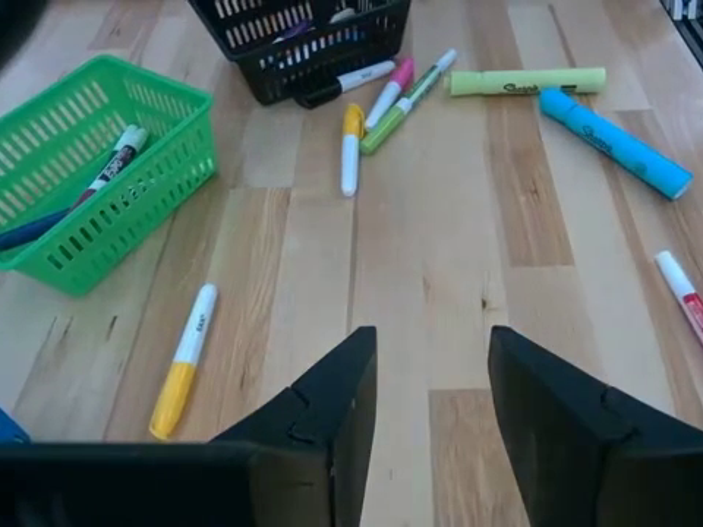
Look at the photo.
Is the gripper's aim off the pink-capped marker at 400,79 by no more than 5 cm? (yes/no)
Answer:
no
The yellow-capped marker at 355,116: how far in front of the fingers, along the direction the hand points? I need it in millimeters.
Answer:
269 mm
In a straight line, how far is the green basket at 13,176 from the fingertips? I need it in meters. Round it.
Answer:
0.34 m
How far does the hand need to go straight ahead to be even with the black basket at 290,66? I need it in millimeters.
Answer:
299 mm
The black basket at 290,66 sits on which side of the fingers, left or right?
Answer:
left
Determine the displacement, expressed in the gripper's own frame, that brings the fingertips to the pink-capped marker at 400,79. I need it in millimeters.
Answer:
5 mm left / 68 mm up / 299 mm forward
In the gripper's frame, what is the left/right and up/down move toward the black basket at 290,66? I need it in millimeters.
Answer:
90 mm left / 77 mm up
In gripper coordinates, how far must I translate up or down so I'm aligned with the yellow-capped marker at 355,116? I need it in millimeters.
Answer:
41 mm up
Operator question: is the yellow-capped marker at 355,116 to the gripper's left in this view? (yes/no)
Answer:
yes
